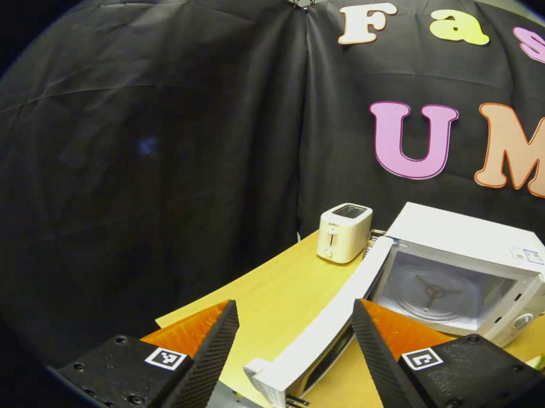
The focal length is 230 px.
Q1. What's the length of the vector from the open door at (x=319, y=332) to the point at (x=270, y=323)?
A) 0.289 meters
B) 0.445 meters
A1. A) 0.289 meters

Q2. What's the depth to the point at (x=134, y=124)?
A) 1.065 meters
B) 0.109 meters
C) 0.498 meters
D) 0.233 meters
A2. C) 0.498 meters

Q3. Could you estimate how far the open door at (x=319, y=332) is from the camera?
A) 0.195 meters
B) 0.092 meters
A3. A) 0.195 meters

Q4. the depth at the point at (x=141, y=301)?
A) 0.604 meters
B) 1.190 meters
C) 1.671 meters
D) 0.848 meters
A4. A) 0.604 meters

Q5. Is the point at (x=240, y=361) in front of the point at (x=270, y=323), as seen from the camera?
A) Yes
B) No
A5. A) Yes

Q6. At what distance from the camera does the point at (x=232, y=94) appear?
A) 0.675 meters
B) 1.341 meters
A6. A) 0.675 meters

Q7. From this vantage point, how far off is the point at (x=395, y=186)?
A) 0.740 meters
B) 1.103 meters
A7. A) 0.740 meters

